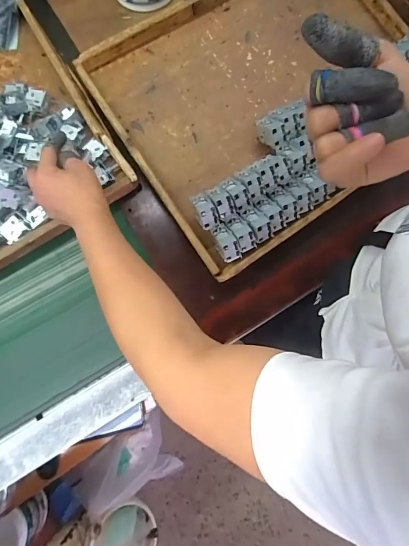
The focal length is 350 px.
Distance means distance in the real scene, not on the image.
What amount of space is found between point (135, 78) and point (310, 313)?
17.57 inches

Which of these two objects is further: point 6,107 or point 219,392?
point 6,107

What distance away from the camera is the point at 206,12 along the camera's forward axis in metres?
0.526

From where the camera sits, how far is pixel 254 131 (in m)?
0.530

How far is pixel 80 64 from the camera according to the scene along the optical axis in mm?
486

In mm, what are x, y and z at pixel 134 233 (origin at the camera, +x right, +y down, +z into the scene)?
(-106, -64, 532)

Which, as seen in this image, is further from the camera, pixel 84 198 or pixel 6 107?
pixel 6 107

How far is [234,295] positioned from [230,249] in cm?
8.3

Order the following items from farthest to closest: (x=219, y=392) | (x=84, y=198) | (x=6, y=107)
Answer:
(x=6, y=107)
(x=84, y=198)
(x=219, y=392)

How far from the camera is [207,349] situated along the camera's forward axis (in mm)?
306

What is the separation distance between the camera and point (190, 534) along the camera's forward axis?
1127mm

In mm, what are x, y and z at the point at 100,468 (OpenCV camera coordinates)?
(-211, 383, 793)

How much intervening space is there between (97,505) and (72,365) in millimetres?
355

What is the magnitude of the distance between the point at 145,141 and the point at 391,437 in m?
0.476

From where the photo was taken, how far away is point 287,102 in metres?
0.528

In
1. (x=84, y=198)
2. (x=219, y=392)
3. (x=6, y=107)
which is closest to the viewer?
(x=219, y=392)

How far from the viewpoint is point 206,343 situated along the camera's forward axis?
315 millimetres

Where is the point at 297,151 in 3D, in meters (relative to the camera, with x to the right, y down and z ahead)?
(0.134, -0.176, 0.482)

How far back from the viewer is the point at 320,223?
1.668 feet

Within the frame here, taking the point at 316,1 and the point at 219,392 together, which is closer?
the point at 219,392

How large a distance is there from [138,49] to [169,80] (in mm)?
69

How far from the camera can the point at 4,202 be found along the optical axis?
1.637 ft

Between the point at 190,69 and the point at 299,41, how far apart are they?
7.45 inches
